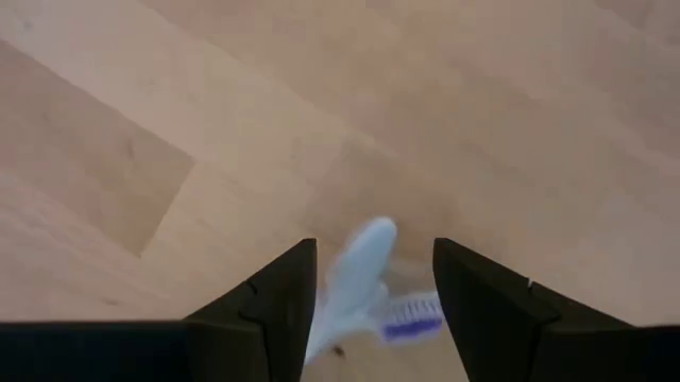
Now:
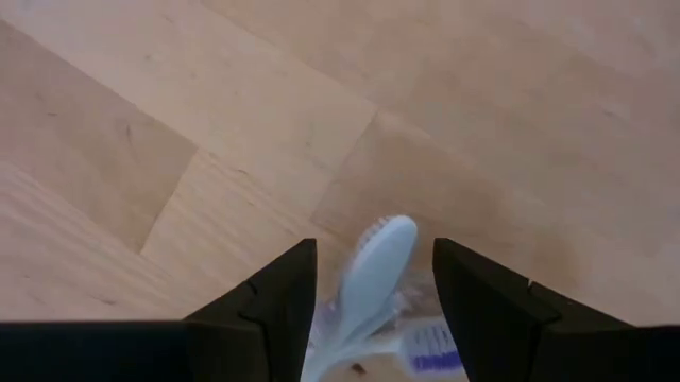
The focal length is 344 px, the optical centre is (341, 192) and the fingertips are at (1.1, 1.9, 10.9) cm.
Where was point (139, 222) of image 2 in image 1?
[140, 228]
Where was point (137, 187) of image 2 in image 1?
[137, 196]
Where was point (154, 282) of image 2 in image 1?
[154, 283]
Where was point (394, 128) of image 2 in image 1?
[366, 147]
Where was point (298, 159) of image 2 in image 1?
[284, 171]
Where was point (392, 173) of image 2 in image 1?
[366, 184]
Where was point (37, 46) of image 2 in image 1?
[39, 65]
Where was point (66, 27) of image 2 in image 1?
[68, 49]
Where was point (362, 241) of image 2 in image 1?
[350, 239]
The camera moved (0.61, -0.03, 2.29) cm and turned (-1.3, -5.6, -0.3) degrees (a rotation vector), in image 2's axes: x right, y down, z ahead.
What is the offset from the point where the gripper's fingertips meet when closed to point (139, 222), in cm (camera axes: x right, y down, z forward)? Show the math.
Same point in image 1: (140, 228)
Lens distortion: small
With the camera's turn undone = (140, 228) rotated by (1.3, 5.6, 0.3) degrees = (183, 218)
Disparity in x = 183 - 139 = 44 px
Pixels from centre = 183 - 341 = -158 px
Depth = (focal length × move right - pixels from centre × move ahead) / disparity = (344 × 0.61 - (-158) × 2.29) / 44 = (209.84 - (-361.82)) / 44 = 571.66 / 44 = 13.0 cm
Right of the camera = (x - centre x) × depth / focal length = (139 - 341) × 13.0 / 344 = -7.6 cm
Down from the camera = (y - centre y) × depth / focal length = (222 - 192) × 13.0 / 344 = 1.1 cm
Offset = (right, down, depth) - fingertips = (-7.6, 1.1, 13.0) - (1.1, 1.9, 10.9) = (-8.7, -0.8, 2.1) cm
If I closed now, would that point be between the fingertips? no
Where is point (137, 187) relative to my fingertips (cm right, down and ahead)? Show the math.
Same point in image 1: (137, 196)
Lens distortion: small
With the camera's turn undone = (137, 196) rotated by (1.3, 5.6, 0.3) degrees = (180, 187)
Disparity in x = 180 - 137 = 43 px
Pixels from centre = 180 - 341 = -161 px
Depth = (focal length × move right - pixels from centre × move ahead) / disparity = (344 × 0.61 - (-161) × 2.29) / 43 = (209.84 - (-368.69)) / 43 = 578.53 / 43 = 13.5 cm
Right of the camera = (x - centre x) × depth / focal length = (137 - 341) × 13.5 / 344 = -8.0 cm
Down from the camera = (y - centre y) × depth / focal length = (187 - 192) × 13.5 / 344 = -0.2 cm
Offset = (right, down, depth) - fingertips = (-8.0, -0.2, 13.5) - (1.1, 1.9, 10.9) = (-9.1, -2.1, 2.6) cm
If I closed now, would that point be between the fingertips? no
